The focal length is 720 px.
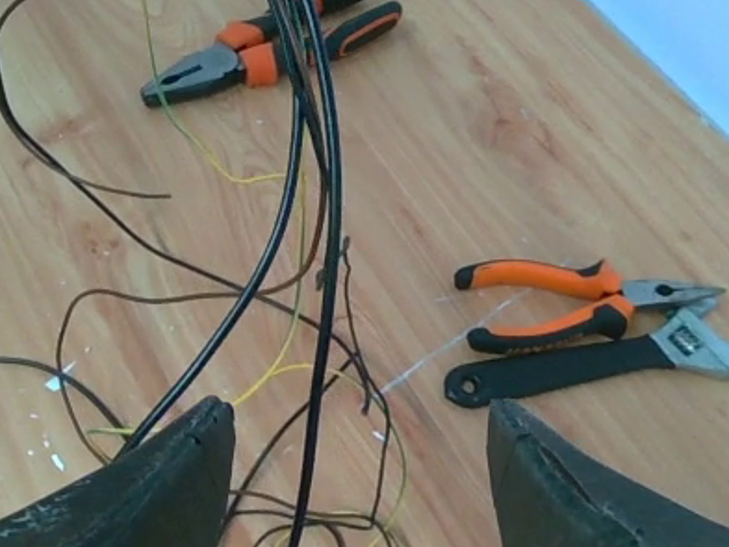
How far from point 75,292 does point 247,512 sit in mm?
149

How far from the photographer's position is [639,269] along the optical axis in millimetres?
447

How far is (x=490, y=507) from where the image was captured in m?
0.345

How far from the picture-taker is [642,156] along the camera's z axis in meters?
0.507

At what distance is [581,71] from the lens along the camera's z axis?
551 millimetres

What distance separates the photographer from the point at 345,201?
0.441 m

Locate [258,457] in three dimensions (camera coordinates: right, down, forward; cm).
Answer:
(-5.1, 8.8, 34.1)

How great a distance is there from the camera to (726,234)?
47.7 cm

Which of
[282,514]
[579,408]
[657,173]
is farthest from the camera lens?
[657,173]

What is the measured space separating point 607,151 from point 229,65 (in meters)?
0.261

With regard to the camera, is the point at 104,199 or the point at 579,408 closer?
the point at 579,408

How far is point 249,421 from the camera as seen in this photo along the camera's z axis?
0.350 m

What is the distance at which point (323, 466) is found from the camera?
0.343 m

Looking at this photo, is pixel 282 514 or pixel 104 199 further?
pixel 104 199

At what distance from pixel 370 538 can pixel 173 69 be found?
31.0cm

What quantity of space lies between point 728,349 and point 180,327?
0.305 meters

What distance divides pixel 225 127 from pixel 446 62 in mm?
173

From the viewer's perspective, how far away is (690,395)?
400 mm

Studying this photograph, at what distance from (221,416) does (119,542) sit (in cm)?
5.6

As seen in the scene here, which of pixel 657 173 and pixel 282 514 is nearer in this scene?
pixel 282 514

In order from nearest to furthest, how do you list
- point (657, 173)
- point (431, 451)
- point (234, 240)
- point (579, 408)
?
point (431, 451) → point (579, 408) → point (234, 240) → point (657, 173)

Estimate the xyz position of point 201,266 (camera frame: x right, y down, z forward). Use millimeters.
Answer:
(-90, -4, 397)

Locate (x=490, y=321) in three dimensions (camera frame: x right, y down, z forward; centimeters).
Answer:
(7.1, 2.8, 40.7)
